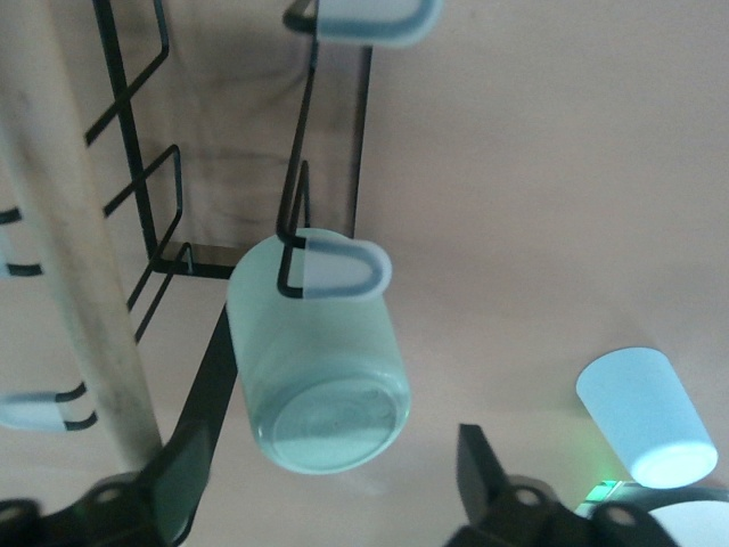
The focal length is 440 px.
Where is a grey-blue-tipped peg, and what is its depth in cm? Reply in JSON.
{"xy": [333, 268], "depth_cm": 12.1}
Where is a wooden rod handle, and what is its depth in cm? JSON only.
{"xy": [74, 252], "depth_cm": 8.6}
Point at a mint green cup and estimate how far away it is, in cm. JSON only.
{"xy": [321, 359], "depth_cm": 14.5}
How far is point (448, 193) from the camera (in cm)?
27.1
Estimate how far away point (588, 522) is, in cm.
10.2
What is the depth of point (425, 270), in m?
0.306
